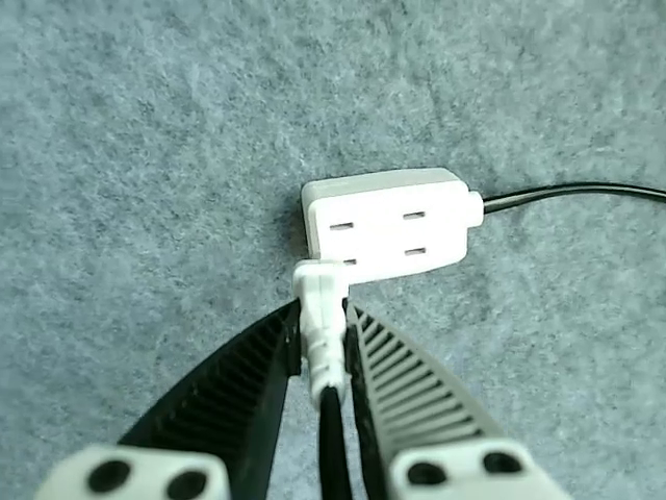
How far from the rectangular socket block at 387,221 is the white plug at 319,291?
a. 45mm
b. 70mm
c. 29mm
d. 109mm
c. 29mm
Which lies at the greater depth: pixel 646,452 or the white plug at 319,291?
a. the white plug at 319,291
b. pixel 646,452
b. pixel 646,452
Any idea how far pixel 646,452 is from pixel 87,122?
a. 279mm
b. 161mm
a. 279mm
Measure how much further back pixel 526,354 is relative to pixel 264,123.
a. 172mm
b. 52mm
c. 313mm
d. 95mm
b. 52mm
